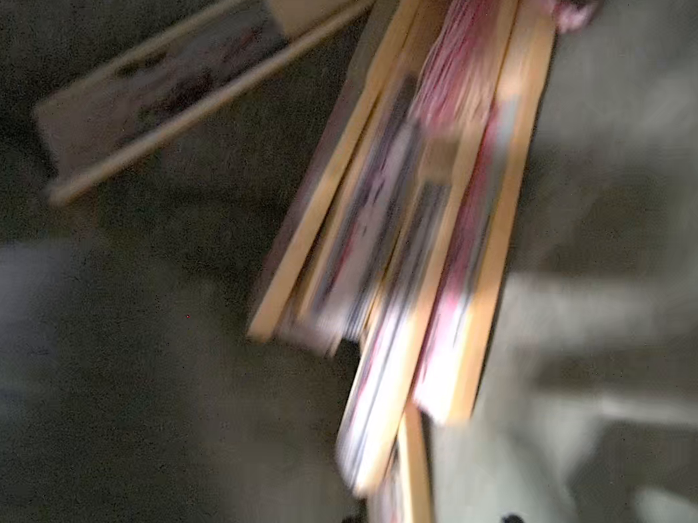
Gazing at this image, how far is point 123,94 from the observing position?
0.19 metres

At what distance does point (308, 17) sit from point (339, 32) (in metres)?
0.01

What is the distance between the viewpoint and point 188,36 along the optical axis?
0.19 metres

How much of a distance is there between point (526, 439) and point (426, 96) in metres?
0.12

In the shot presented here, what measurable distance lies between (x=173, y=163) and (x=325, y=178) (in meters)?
0.07

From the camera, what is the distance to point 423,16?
0.17m

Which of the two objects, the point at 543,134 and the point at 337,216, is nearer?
the point at 543,134

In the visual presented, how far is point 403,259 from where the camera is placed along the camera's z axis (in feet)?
0.56

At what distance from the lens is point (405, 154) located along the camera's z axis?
172 millimetres

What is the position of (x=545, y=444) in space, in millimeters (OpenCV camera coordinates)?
(54, 47, 113)

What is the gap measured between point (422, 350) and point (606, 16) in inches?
4.52

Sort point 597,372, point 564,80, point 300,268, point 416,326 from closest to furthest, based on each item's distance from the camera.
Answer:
point 597,372, point 564,80, point 416,326, point 300,268

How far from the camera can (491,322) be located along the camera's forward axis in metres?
0.14

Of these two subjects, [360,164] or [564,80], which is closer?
[564,80]

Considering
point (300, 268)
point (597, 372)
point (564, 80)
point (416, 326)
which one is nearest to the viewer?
point (597, 372)

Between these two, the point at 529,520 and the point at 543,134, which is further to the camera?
the point at 543,134

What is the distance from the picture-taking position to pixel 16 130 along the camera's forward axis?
0.20m

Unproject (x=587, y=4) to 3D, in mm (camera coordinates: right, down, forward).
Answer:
(74, -74, 131)

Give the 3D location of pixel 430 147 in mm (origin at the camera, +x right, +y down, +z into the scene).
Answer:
(32, -40, 167)

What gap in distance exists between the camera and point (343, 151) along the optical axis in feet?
0.58

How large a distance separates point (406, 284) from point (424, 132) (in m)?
0.05

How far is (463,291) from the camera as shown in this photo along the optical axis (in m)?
0.15

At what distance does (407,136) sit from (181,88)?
0.09 m
